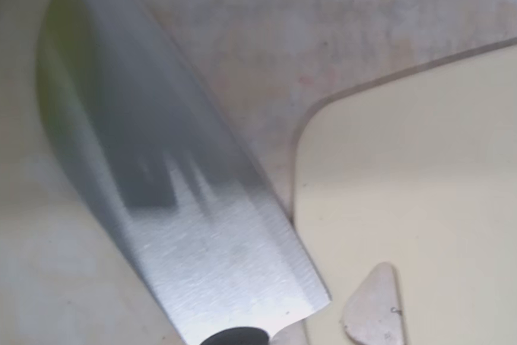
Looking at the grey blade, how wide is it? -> roughly 62 mm
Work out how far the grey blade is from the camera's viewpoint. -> roughly 156 mm
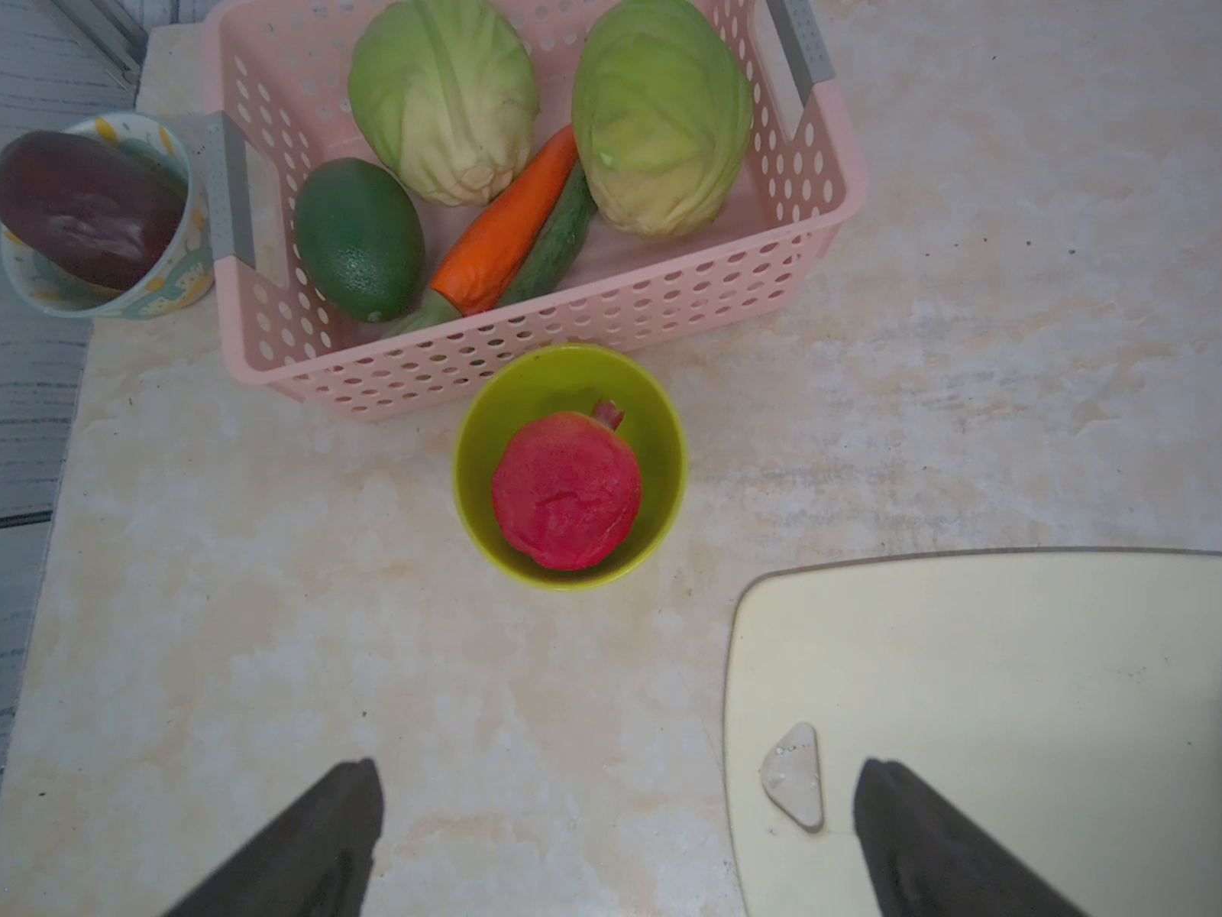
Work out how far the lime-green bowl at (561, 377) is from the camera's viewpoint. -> roughly 261 mm
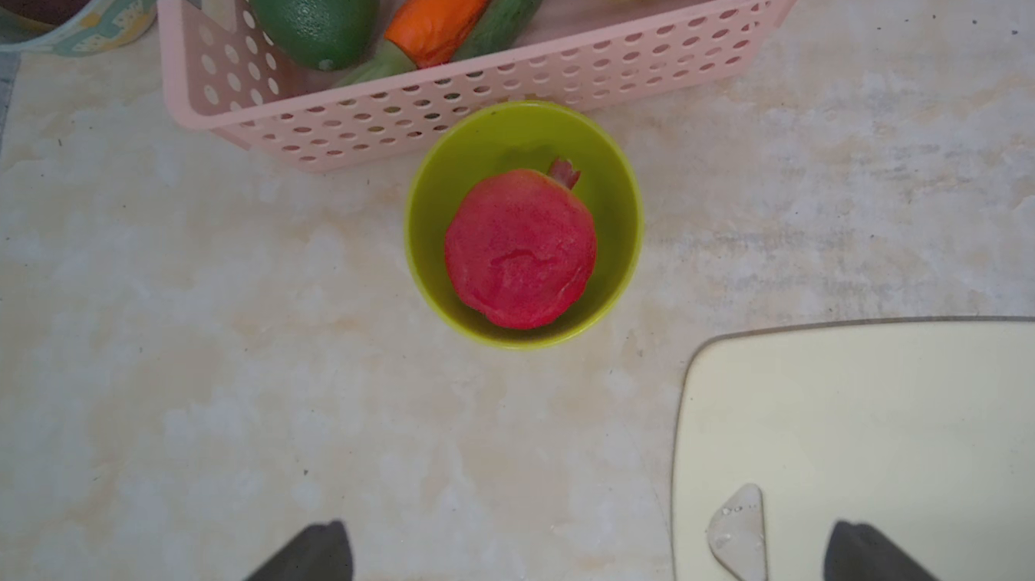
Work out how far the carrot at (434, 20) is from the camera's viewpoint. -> roughly 276 mm
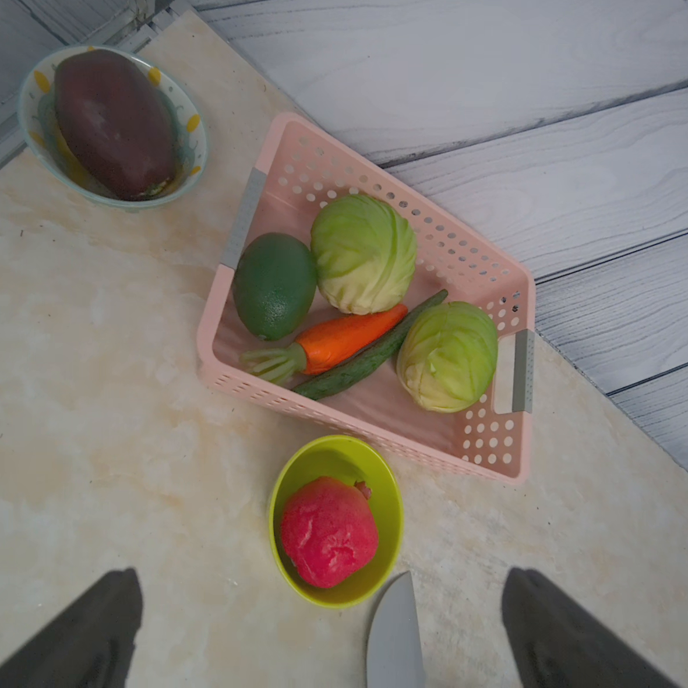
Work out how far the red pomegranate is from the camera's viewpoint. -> roughly 257 mm
